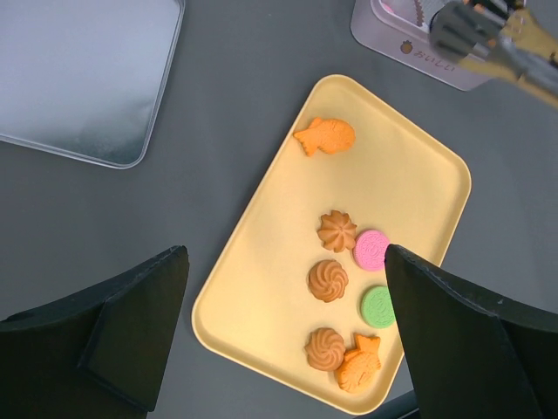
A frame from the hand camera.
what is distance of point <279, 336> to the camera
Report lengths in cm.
33.2 centimetres
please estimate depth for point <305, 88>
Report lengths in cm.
35.9 centimetres
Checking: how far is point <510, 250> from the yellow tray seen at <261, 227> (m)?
0.321 metres
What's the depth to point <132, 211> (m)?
0.303 metres
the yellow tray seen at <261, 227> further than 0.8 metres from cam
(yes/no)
no
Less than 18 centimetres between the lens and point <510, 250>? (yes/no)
no
